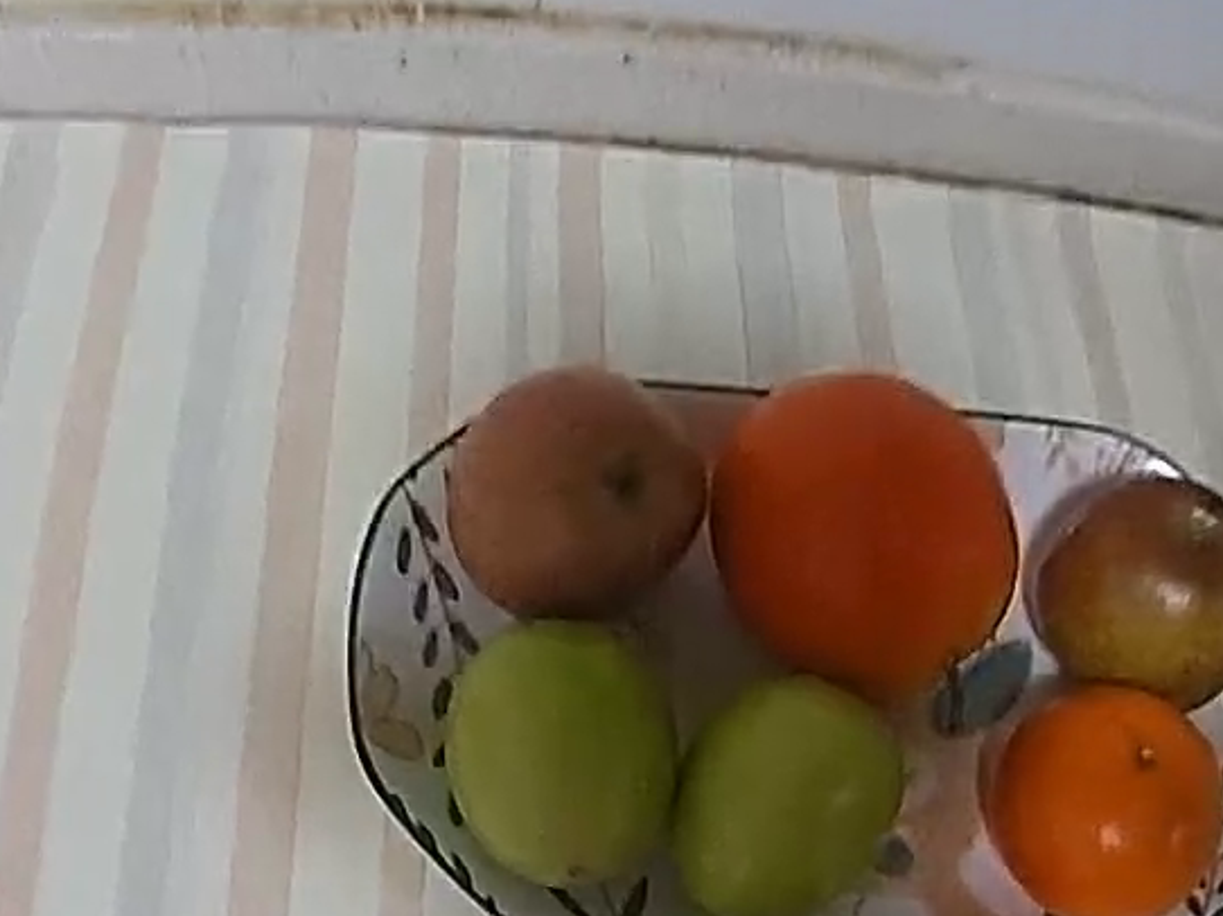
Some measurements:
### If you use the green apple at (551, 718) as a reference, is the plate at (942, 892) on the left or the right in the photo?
Right.

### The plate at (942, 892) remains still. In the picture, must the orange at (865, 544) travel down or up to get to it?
Down.

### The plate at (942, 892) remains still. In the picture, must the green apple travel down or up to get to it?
Down.

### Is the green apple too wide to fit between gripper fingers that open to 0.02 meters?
Yes.

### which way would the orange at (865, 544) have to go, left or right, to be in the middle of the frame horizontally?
Left.

